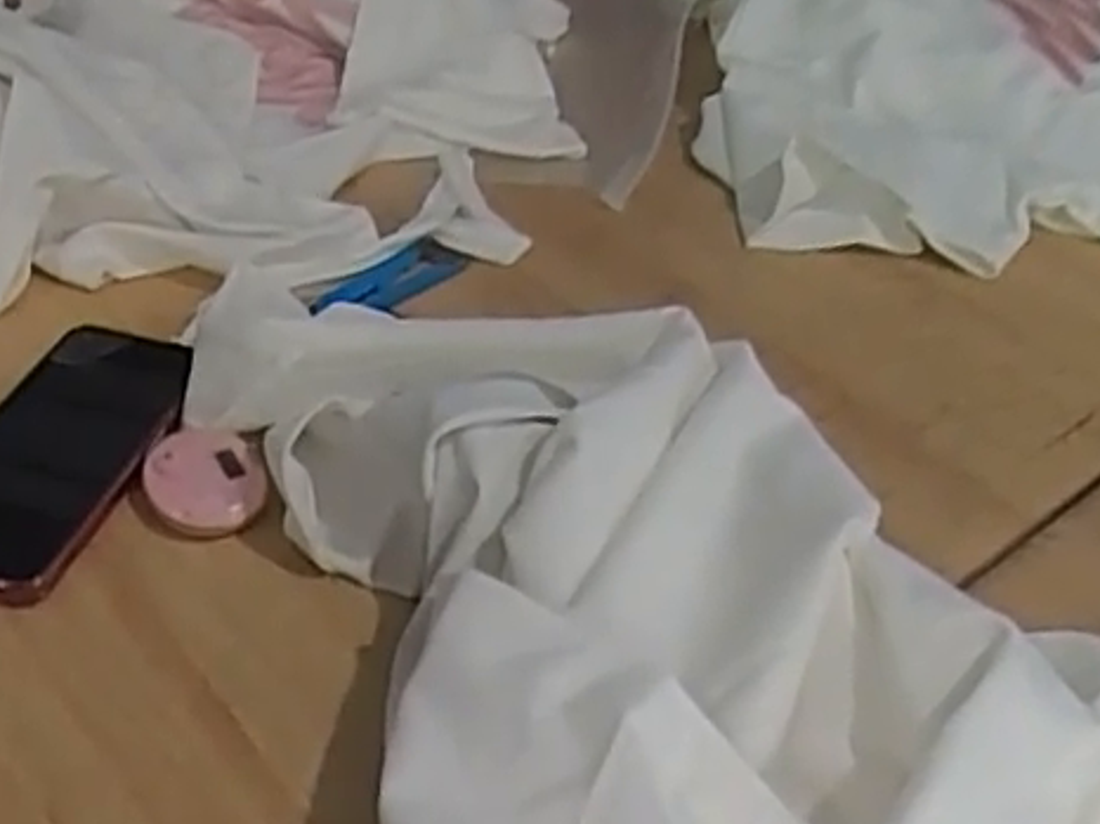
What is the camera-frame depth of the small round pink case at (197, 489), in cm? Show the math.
Opposite edges: (141, 482), (269, 482)
True size across the view ~ 5.6 cm
Size in pixels = 269 - 141 = 128 px
Focal length ~ 1340 px
Distance from the camera = focal length * true size / size in pixels = 1340 * 5.6 / 128 = 58.6 cm
